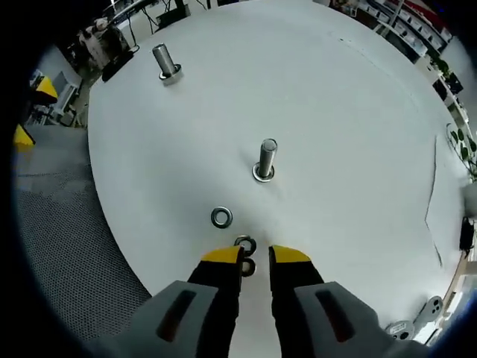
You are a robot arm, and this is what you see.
Q1. What's the minimum gripper opening that fits around the washer near x=220, y=209?
A1. In reality, the washer near x=220, y=209 is 0.8 inches wide.

Q2. What is the depth value of the washer near x=220, y=209?
A2. From where the picture was taken, the washer near x=220, y=209 is about 5.4 inches away.

